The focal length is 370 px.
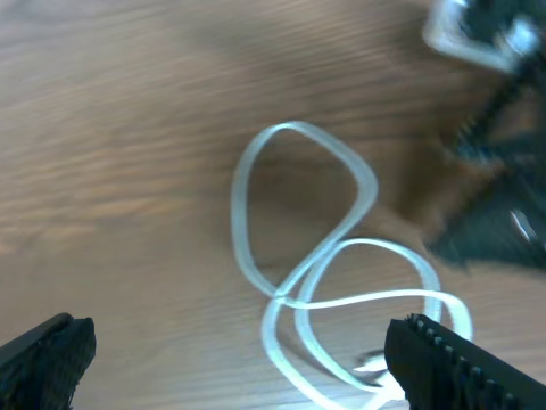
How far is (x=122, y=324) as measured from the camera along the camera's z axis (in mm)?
268

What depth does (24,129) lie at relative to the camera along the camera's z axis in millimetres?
318

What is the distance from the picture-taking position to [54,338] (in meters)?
0.079

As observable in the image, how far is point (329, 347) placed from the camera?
0.253m

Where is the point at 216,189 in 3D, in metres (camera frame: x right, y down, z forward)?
(-0.045, -0.012, 0.288)

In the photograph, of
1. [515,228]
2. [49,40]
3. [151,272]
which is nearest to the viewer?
[515,228]

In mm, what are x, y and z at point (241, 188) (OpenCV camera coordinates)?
(-25, -13, 286)

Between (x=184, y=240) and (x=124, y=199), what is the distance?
0.063 m

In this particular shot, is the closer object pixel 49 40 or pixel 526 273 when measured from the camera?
pixel 526 273

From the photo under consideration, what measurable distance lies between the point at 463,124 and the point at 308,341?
19.3 centimetres

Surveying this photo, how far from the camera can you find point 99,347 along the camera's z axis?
265mm

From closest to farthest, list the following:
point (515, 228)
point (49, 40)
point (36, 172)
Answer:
point (515, 228)
point (36, 172)
point (49, 40)

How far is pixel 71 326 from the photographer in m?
0.088

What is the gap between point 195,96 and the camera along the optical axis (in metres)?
0.310

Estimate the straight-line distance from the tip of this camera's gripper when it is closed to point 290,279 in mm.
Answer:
173

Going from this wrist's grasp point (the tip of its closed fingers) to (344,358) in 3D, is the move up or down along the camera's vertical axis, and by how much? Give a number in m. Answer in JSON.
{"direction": "down", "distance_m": 0.068}

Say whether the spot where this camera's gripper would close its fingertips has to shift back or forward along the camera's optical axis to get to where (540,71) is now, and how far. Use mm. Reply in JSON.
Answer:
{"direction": "forward", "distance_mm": 76}

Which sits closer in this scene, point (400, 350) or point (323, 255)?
point (400, 350)

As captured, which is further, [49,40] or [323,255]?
[49,40]

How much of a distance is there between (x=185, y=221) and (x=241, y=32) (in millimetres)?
173

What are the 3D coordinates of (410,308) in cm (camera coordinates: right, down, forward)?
(9.1, 6.9, 25.5)

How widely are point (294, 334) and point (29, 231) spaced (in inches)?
9.12

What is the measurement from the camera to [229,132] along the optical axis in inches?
11.77

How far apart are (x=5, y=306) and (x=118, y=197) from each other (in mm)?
127

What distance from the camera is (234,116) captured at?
0.991 feet

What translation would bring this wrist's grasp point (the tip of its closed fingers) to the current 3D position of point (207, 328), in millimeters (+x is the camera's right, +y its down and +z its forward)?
(-38, 55, 167)

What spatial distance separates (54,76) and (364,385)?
366 mm
